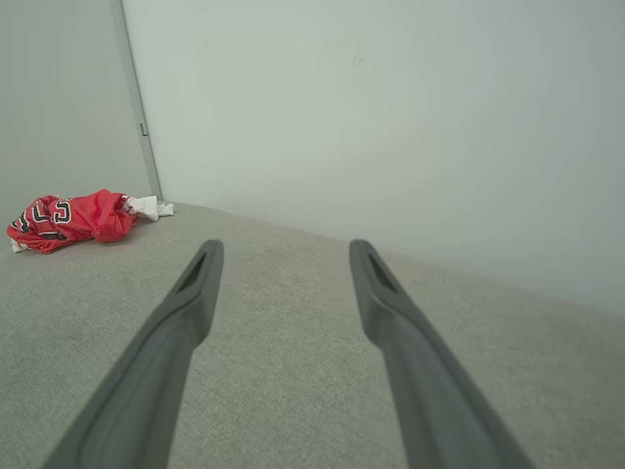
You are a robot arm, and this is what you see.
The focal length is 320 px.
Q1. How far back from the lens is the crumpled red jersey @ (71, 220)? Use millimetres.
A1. 423 millimetres

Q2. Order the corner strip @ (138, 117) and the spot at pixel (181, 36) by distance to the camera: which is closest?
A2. the spot at pixel (181, 36)

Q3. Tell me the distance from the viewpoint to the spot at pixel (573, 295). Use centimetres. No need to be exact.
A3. 53 centimetres

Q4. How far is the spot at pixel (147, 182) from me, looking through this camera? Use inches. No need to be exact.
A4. 37 inches

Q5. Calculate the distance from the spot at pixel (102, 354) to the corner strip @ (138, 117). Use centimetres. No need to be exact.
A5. 83 centimetres

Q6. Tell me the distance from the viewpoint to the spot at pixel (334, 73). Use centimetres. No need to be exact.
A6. 58 centimetres

